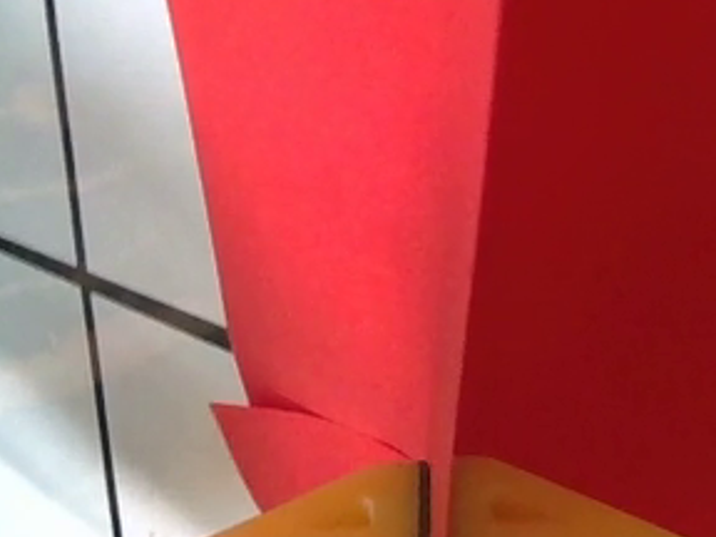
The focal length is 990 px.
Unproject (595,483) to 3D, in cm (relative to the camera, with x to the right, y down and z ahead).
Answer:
(2.3, 2.1, 9.7)

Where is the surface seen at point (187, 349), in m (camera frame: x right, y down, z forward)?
(-0.028, 0.013, 0.165)

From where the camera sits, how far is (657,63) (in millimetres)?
82

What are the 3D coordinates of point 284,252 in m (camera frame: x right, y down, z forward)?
(-0.010, -0.002, 0.133)

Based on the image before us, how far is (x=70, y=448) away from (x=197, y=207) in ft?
0.28

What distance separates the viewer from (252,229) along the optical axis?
0.14m

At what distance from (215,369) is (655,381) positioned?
0.09 meters

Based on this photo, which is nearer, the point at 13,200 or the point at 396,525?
the point at 396,525

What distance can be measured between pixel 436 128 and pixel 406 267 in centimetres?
1.8

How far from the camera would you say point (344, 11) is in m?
0.11

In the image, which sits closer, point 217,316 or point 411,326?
point 411,326

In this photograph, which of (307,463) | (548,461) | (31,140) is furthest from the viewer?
(31,140)

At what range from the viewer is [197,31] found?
0.14m

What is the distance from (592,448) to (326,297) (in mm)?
44

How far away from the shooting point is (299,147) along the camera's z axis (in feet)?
0.41

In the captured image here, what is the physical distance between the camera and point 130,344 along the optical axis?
180 millimetres

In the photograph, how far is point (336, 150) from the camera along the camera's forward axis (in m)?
0.12

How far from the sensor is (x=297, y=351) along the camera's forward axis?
5.37 inches

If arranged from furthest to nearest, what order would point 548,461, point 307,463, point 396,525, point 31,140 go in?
point 31,140 > point 307,463 > point 548,461 > point 396,525

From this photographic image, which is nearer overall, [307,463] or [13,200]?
[307,463]

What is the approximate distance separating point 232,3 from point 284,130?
0.02 meters

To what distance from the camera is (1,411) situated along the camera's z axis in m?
0.24

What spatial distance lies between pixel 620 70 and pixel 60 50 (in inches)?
4.67
